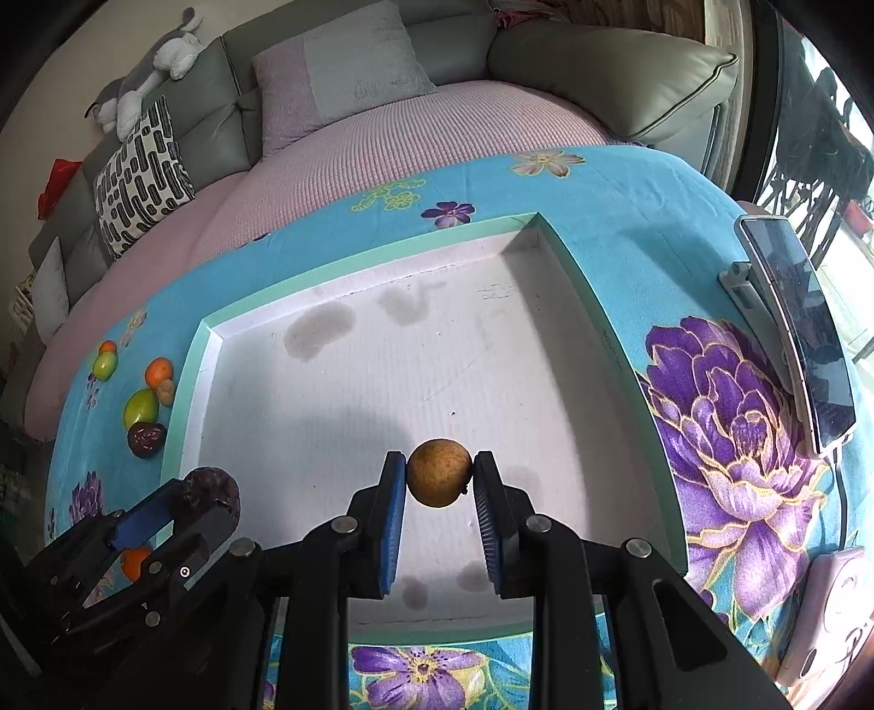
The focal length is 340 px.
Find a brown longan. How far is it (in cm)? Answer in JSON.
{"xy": [439, 472], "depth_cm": 10.9}
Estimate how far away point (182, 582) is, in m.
0.088
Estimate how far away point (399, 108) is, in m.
0.483
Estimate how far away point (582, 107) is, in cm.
36.7
